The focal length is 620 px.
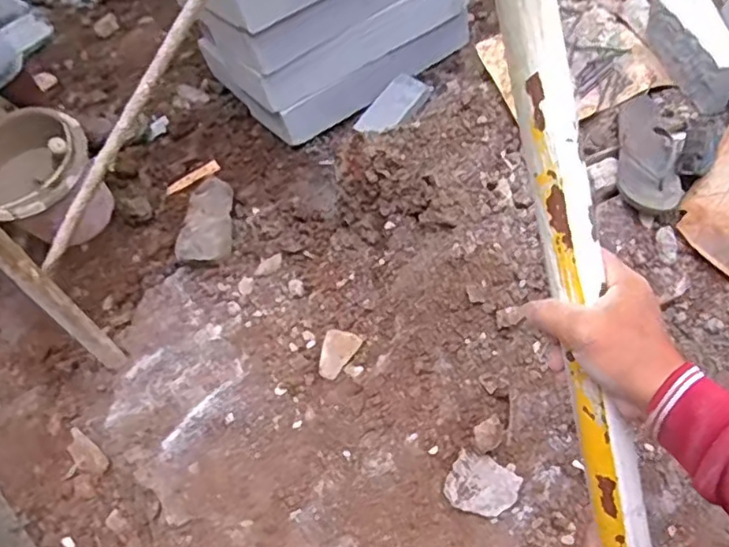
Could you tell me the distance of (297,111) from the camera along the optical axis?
1584 mm

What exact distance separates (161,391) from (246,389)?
0.170 meters

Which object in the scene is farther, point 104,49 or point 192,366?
point 104,49

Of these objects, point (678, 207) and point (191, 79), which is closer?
point (678, 207)

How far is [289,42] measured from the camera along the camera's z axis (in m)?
1.486

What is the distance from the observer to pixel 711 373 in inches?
35.67

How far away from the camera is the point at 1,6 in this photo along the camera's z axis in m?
2.285

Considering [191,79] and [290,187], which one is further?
[191,79]

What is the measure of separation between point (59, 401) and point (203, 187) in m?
0.574

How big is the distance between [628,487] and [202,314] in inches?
43.27

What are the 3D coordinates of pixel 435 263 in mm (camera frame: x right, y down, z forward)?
(137, -15, 1168)

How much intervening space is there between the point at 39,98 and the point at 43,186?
36.8 centimetres

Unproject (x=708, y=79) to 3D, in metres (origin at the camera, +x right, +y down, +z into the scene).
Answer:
(0.581, -0.328, 1.011)

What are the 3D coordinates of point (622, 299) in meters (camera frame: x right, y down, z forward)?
(0.181, 0.018, 0.413)

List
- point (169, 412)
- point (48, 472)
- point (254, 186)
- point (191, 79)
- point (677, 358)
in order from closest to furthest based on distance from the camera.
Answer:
point (677, 358) < point (169, 412) < point (48, 472) < point (254, 186) < point (191, 79)

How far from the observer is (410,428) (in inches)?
42.97

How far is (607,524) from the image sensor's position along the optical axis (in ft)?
1.453

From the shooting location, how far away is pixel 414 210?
3.938 feet

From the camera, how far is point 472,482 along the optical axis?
3.308ft

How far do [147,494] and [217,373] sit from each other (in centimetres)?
27.3

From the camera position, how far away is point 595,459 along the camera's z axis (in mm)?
439

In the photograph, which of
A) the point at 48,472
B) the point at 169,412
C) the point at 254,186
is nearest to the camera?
the point at 169,412

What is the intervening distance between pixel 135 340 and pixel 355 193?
56.3 centimetres
